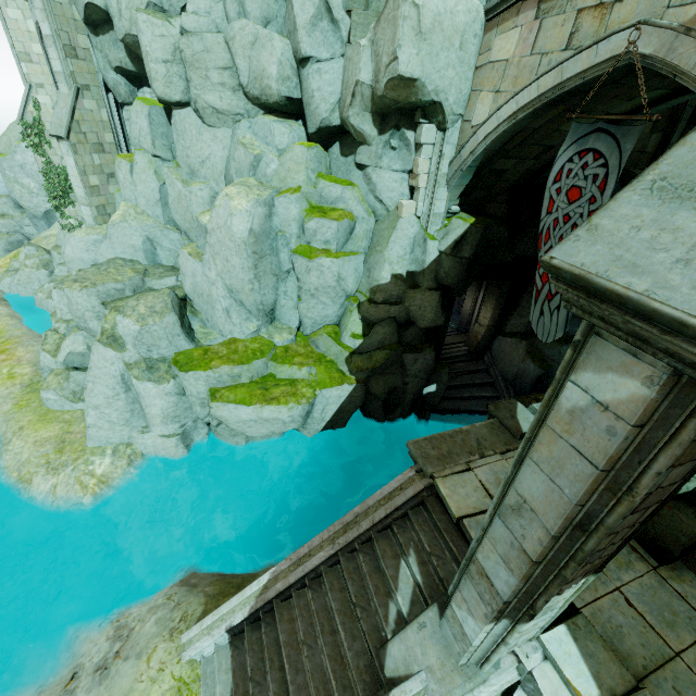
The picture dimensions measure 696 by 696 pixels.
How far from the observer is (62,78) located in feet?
45.1

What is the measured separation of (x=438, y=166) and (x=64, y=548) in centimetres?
1574

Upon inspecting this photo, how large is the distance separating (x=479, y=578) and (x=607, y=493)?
2.08m

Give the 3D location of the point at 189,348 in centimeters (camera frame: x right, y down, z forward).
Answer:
(-559, 2, 1230)

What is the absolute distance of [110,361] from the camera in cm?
1104

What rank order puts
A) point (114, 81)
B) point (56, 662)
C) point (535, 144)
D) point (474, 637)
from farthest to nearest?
1. point (114, 81)
2. point (535, 144)
3. point (56, 662)
4. point (474, 637)

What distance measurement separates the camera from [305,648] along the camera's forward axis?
592cm

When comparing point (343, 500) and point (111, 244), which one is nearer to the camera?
point (343, 500)

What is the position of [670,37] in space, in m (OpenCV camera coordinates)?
(5.08, -4.89, 5.48)

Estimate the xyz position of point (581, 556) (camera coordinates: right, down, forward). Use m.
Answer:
(1.88, 1.68, 2.80)

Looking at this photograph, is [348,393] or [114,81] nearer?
[348,393]

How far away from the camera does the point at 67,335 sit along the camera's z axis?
13594 mm

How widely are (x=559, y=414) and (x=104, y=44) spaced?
20042 mm

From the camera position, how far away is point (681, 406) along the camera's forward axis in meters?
2.01

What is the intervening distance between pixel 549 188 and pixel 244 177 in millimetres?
10148

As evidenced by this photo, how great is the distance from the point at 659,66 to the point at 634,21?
0.91m

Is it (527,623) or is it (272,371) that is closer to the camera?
(527,623)

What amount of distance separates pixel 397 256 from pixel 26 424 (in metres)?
14.7

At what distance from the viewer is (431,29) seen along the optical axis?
8156 millimetres

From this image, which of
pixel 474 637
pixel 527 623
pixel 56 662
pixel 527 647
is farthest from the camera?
pixel 56 662

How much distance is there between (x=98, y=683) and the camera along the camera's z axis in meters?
6.95

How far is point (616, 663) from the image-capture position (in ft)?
14.2

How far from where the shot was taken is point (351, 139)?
1201cm
